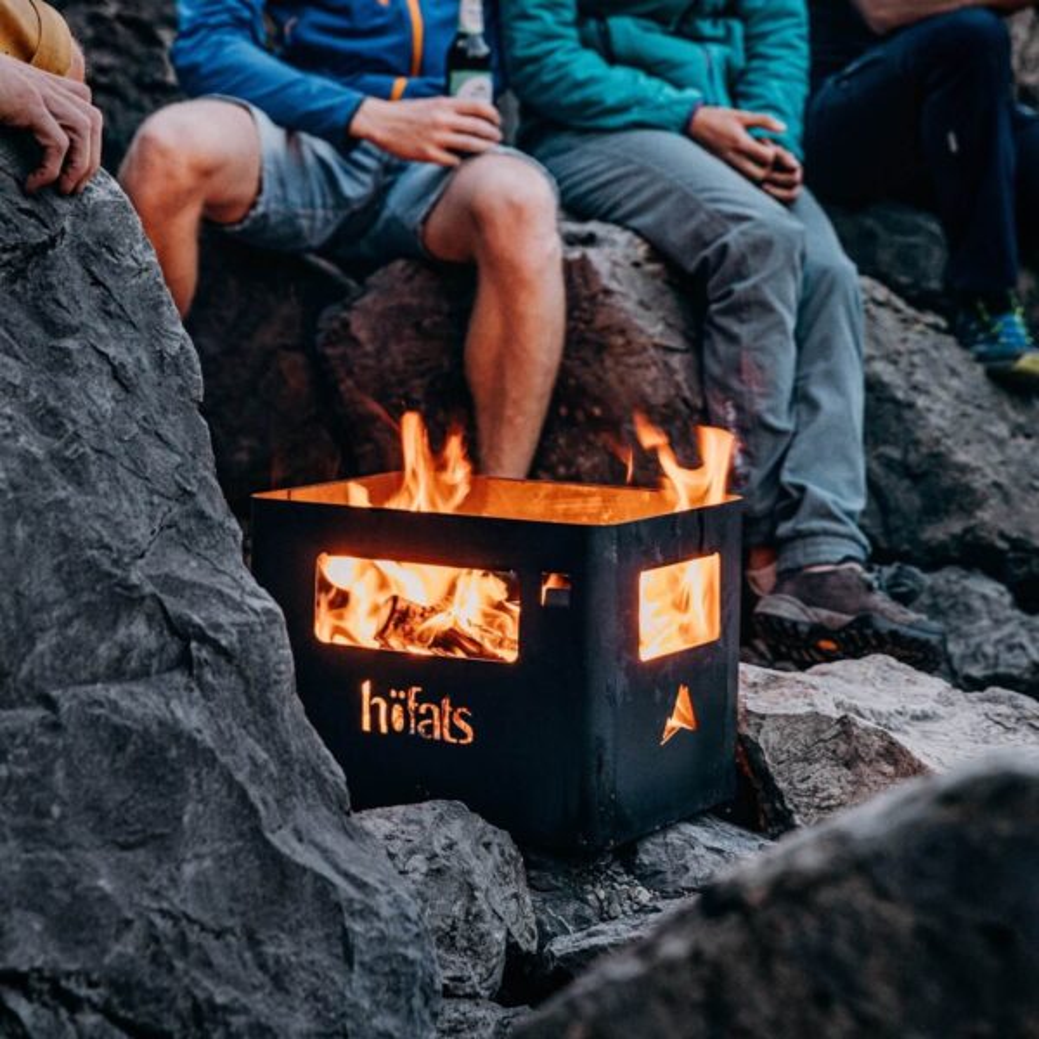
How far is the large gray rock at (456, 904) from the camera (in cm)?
238.7
